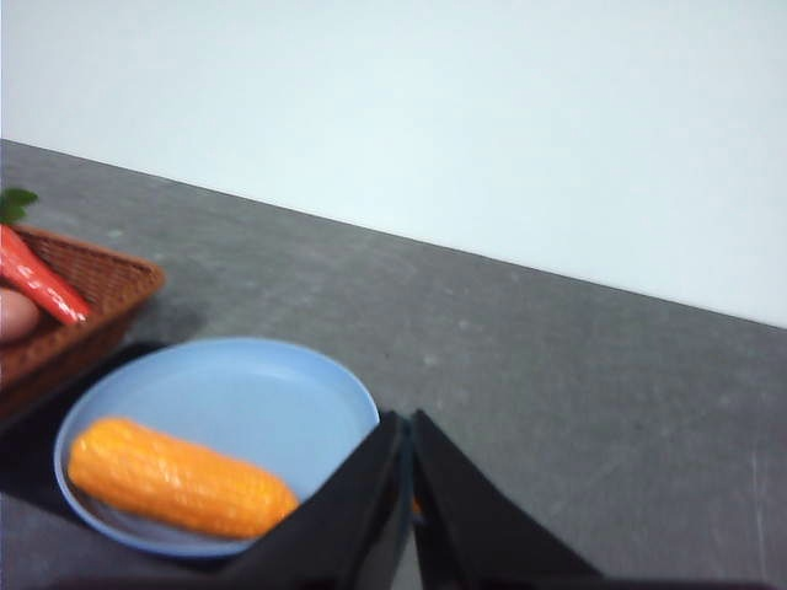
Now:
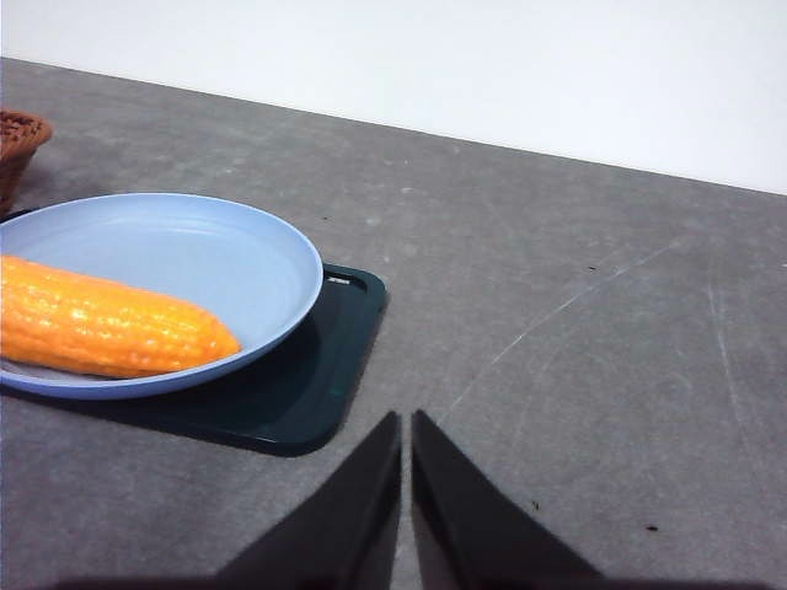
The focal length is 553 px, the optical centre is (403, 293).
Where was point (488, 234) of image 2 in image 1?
[538, 380]
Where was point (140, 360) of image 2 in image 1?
[222, 527]
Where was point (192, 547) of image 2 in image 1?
out of view
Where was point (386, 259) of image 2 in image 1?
[439, 406]
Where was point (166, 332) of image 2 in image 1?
[245, 502]
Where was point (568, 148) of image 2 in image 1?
[625, 280]
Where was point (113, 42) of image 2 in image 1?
[218, 164]
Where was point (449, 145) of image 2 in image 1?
[508, 271]
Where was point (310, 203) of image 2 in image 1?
[375, 338]
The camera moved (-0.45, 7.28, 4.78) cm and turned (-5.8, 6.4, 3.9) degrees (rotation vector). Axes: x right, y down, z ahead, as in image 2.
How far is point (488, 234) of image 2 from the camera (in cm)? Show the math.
In image 1: (538, 380)
Lens distortion: small
With the camera's turn undone = (538, 380) rotated by (5.8, -6.4, -3.9) degrees = (477, 315)
Parallax in y = 315 - 234 = 81 px
Pixels from centre = 315 - 293 = 22 px
Depth = (focal length * move down - pixels from centre * move ahead) / parallax = (553 * 7.28 - 22 * 4.78) / 81 = (4025.84 - 105.16) / 81 = 3920.68 / 81 = 48.4 cm
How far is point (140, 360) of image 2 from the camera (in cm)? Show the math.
In image 1: (222, 527)
Lens distortion: small
With the camera's turn undone = (222, 527) rotated by (5.8, -6.4, -3.9) degrees = (174, 485)
Parallax in y = 485 - 360 = 125 px
Pixels from centre = 485 - 293 = 192 px
Depth = (focal length * move down - pixels from centre * move ahead) / parallax = (553 * 7.28 - 192 * 4.78) / 125 = (4025.84 - 917.76) / 125 = 3108.08 / 125 = 24.9 cm
